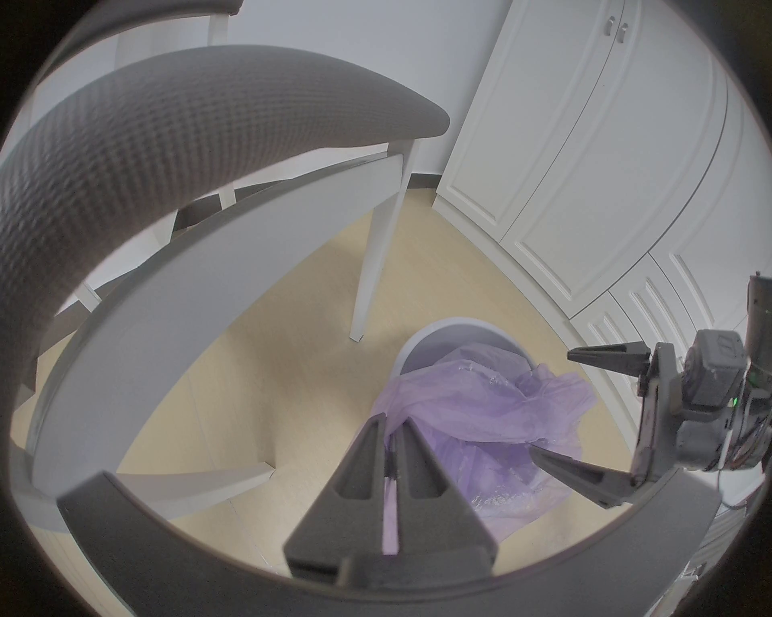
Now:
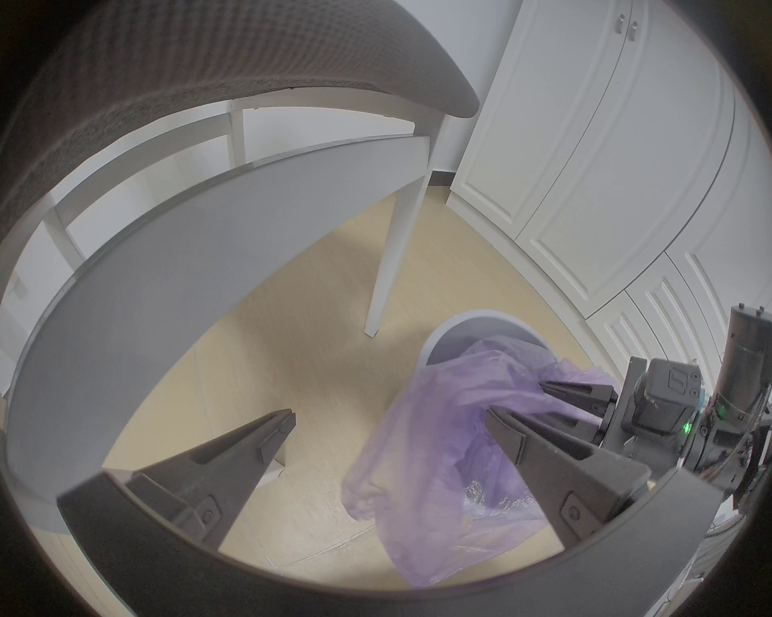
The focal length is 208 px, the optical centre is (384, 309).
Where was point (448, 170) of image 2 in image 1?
[435, 173]
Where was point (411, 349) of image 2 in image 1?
[396, 352]
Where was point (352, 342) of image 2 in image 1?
[337, 347]
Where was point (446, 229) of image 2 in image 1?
[431, 232]
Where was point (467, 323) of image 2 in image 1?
[442, 330]
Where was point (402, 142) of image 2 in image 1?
[374, 165]
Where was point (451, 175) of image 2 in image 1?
[437, 177]
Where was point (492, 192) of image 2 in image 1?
[477, 195]
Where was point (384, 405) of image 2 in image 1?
[369, 408]
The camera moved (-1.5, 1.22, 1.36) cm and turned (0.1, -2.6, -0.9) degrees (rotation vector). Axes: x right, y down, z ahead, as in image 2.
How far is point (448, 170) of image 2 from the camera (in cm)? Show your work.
Match in image 1: (435, 173)
Lens distortion: too large to triangulate
Depth by eye ≈ 103.4 cm
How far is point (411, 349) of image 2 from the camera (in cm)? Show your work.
Match in image 1: (396, 352)
Lens distortion: small
Without the rotation = (396, 352) rotated by (-0.1, 2.6, 0.9) degrees = (405, 353)
Shift in x = 405 − 411 = -6 px, too small to triangulate
Depth by eye ≈ 47.2 cm
